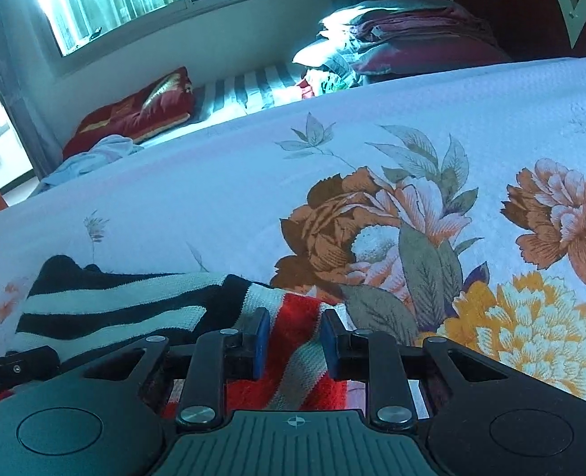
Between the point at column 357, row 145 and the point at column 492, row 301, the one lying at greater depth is the point at column 357, row 145.
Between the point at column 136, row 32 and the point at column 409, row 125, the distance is 168.7 centimetres.
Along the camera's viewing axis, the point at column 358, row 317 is 17.6 centimetres out.
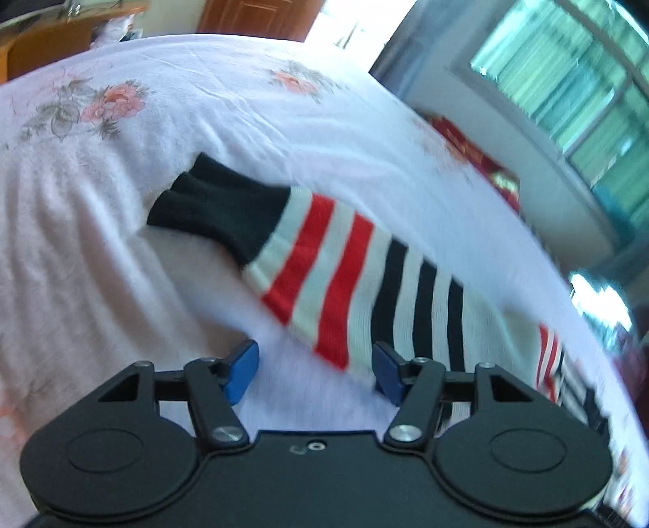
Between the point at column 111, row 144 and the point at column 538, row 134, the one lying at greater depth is the point at column 538, row 134.
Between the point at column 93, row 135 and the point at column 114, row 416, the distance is 18.9 centimetres.
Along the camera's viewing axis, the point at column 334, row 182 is 22.9 centimetres out.
